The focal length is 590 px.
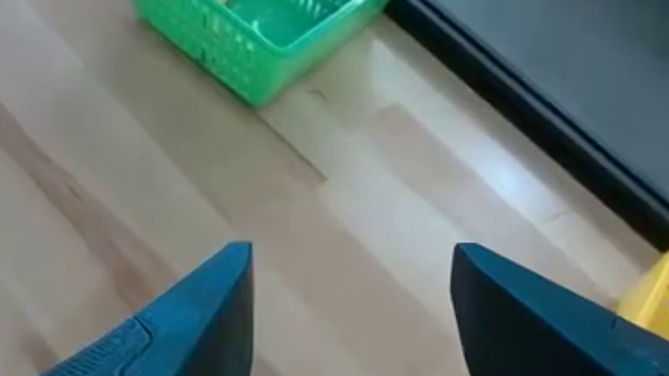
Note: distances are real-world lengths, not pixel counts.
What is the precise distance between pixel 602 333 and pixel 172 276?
0.20 meters

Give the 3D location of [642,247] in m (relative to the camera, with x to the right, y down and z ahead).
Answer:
(0.172, 0.033, 0.338)

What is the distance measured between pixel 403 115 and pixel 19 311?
0.22 metres

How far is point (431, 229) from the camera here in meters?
0.30

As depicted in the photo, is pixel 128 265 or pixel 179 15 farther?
pixel 179 15

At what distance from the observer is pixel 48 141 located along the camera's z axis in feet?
0.86

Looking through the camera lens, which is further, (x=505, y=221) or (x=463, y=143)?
(x=463, y=143)

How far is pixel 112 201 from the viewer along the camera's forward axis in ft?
0.84

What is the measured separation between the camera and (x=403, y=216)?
30.0cm

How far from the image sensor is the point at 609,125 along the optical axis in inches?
69.65

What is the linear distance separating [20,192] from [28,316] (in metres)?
0.06

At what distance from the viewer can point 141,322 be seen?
73mm

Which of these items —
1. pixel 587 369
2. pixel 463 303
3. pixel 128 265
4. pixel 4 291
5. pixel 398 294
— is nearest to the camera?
pixel 587 369

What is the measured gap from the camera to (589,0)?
213.6 cm

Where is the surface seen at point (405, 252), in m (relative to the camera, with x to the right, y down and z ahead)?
(0.034, 0.031, 0.288)

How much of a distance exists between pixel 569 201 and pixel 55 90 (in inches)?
10.98

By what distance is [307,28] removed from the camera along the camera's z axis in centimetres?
34.7

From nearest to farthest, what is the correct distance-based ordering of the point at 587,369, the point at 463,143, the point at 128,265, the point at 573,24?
1. the point at 587,369
2. the point at 128,265
3. the point at 463,143
4. the point at 573,24

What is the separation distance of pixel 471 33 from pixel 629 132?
1613mm

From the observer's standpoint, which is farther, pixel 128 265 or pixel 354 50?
pixel 354 50

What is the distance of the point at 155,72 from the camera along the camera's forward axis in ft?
1.00

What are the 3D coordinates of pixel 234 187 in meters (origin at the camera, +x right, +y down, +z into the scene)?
(-0.048, -0.001, 0.280)

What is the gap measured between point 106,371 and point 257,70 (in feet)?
0.76
